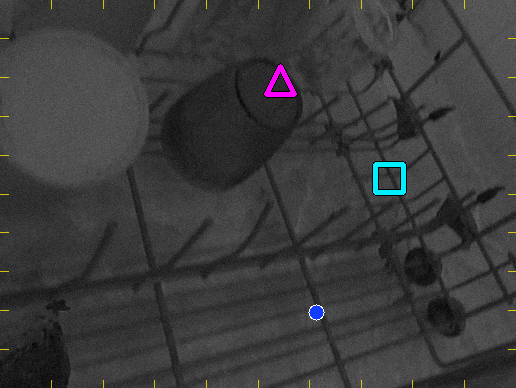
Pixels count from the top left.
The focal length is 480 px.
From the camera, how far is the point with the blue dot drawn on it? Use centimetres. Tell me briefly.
Close to 37.5 cm.
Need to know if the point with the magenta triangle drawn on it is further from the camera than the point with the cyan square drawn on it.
no
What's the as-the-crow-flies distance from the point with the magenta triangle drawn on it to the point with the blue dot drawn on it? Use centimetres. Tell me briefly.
Around 18.3 cm.
